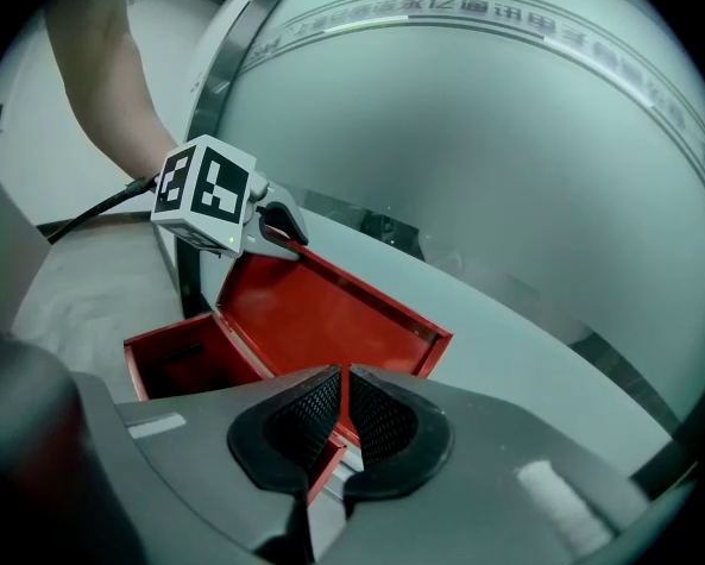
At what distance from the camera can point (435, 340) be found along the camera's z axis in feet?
0.67

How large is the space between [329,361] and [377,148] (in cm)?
34.5

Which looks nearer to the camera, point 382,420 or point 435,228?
point 382,420

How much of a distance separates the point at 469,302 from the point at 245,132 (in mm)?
725

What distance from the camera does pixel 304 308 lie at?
0.26 meters

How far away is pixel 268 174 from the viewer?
384 mm

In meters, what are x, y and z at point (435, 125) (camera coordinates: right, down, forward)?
(0.129, -0.235, 0.205)

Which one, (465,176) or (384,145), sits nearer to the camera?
(465,176)

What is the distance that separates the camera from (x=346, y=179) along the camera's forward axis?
11.56 inches

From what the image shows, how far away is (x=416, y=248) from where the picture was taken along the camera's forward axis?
0.874 ft

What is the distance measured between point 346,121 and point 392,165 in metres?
0.14

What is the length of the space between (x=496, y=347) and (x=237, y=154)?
16.31 inches

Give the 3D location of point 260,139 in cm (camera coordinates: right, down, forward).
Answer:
(-24.6, -39.1, 37.5)

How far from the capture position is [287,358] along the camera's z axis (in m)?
0.27

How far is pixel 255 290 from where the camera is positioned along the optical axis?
289mm

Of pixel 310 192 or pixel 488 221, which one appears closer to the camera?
pixel 488 221

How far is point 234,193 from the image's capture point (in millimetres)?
135

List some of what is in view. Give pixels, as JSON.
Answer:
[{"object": "wall", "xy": [497, 157]}, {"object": "fire extinguisher box", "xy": [182, 357]}]
